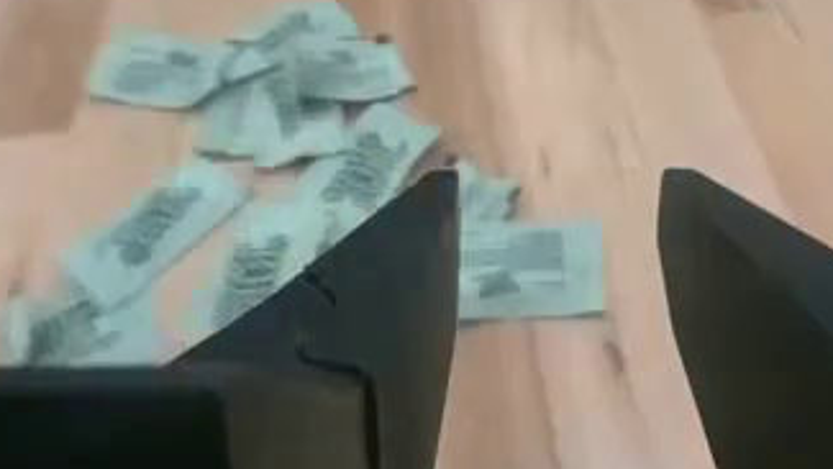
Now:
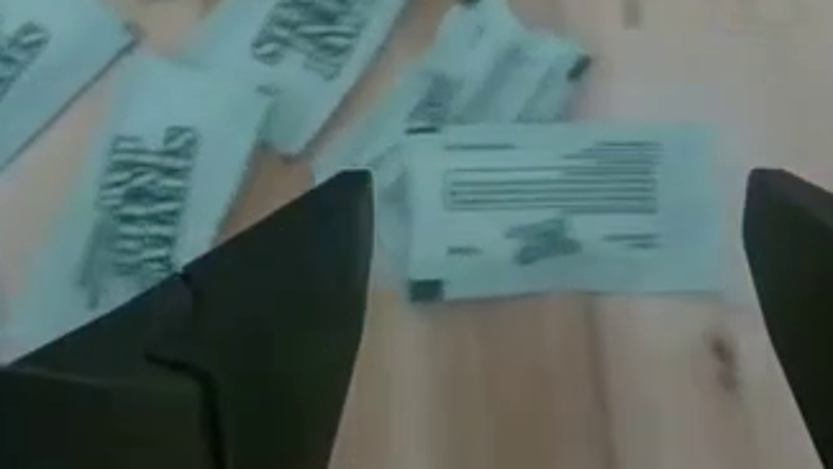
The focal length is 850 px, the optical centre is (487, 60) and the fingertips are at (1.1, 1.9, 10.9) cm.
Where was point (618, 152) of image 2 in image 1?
[541, 235]
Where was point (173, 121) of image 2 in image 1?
[273, 232]
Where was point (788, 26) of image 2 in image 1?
[638, 169]
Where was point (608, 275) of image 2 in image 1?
[537, 305]
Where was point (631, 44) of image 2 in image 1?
[546, 183]
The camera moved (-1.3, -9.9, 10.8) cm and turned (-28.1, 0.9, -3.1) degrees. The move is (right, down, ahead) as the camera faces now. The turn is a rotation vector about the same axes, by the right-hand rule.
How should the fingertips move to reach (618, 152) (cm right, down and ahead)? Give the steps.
In image 1: (541, 235)
Lens distortion: small
With the camera's turn undone = (541, 235) rotated by (28.1, -0.9, 3.1) degrees = (530, -189)
Disparity in y = -189 - 152 = -341 px
Pixels from centre = -189 - 60 = -249 px
Depth = (focal length * move down - pixels from centre * move ahead) / disparity = (850 * (-9.9) - (-249) * 10.8) / (-341) = (-8415 - (-2689.2)) / (-341) = -5725.8 / (-341) = 16.8 cm
Right of the camera = (x - centre x) * depth / focal length = (618 - 487) * 16.8 / 850 = 2.6 cm
Down from the camera = (y - centre y) * depth / focal length = (152 - 60) * 16.8 / 850 = 1.8 cm
From the fingertips = (right, down, depth) - fingertips = (2.6, 1.8, 16.8) - (1.1, 1.9, 10.9) = (1.5, -0.1, 5.9) cm
Is that point where the fingertips would close? no
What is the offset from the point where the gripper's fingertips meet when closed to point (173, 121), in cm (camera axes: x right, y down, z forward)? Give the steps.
In image 1: (273, 232)
Lens distortion: small
With the camera's turn undone = (273, 232) rotated by (28.1, -0.9, 3.1) degrees = (255, -207)
Disparity in y = -207 - 121 = -328 px
Pixels from centre = -207 - 60 = -267 px
Depth = (focal length * move down - pixels from centre * move ahead) / disparity = (850 * (-9.9) - (-267) * 10.8) / (-328) = (-8415 - (-2883.6)) / (-328) = -5531.4 / (-328) = 16.9 cm
Right of the camera = (x - centre x) * depth / focal length = (173 - 487) * 16.9 / 850 = -6.2 cm
Down from the camera = (y - centre y) * depth / focal length = (121 - 60) * 16.9 / 850 = 1.2 cm
From the fingertips = (right, down, depth) - fingertips = (-6.2, 1.2, 16.9) - (1.1, 1.9, 10.9) = (-7.3, -0.7, 6.0) cm
Is that point where the fingertips would close? no
